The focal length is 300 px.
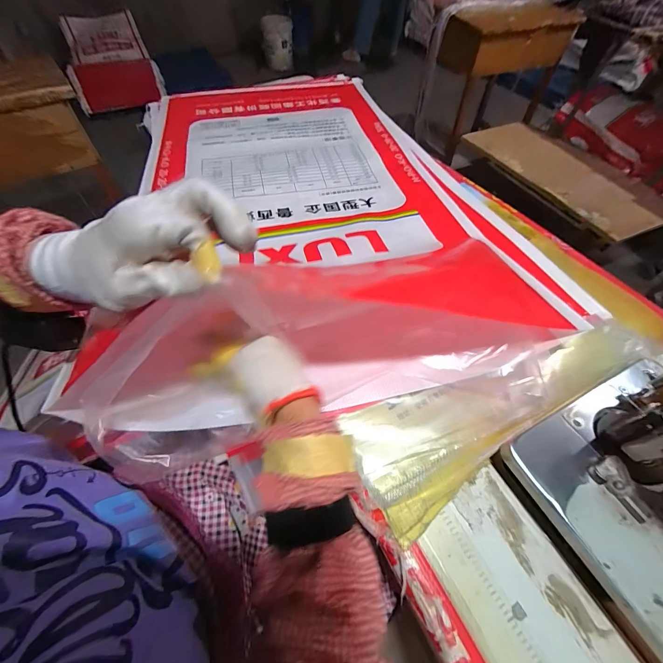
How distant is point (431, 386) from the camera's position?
0.357m

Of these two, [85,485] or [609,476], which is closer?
[85,485]

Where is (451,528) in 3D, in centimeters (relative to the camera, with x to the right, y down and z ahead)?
(11.9, 19.5, 30.2)

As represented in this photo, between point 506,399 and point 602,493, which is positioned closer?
point 602,493

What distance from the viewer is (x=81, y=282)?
0.648ft

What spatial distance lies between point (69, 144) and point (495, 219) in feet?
3.721

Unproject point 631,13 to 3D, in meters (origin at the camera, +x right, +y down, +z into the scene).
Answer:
(1.346, -1.430, 1.366)

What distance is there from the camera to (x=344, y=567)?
0.642 feet

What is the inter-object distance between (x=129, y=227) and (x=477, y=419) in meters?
0.359

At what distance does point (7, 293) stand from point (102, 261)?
98mm

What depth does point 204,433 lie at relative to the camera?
30.4 cm

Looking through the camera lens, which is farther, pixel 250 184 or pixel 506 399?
pixel 250 184

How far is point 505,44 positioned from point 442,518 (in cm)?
200.2

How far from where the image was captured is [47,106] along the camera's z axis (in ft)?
2.604

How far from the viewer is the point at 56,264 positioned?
19.9 centimetres

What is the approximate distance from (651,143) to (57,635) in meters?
2.426

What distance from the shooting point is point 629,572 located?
24.4cm

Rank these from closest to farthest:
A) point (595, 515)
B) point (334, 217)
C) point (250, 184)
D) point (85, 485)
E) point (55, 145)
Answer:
point (85, 485), point (595, 515), point (334, 217), point (250, 184), point (55, 145)

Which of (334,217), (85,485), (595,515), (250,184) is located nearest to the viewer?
(85,485)

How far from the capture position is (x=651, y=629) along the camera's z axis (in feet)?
0.741

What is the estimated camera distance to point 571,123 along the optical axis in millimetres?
1679

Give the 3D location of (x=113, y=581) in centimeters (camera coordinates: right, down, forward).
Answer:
(-12.9, 14.8, 17.9)

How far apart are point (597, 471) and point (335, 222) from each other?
47.7cm
